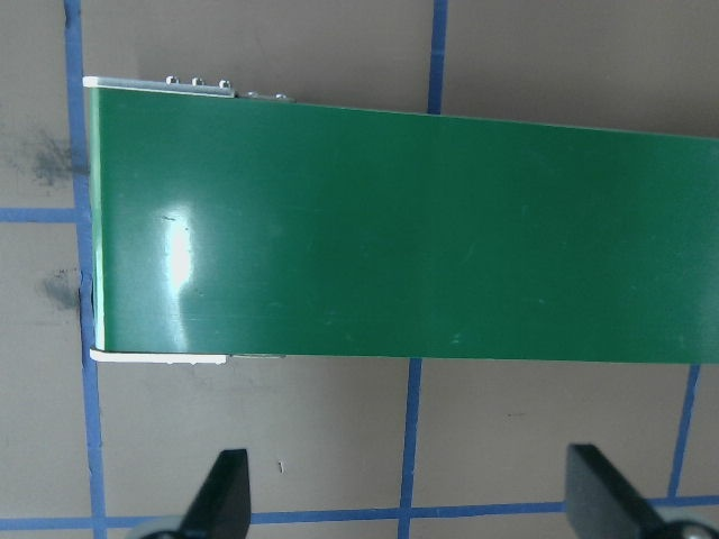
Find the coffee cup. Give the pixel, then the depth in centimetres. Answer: I can't find the coffee cup in this picture.
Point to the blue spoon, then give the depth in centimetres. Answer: This photo doesn't show any blue spoon.
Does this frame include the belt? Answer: Yes.
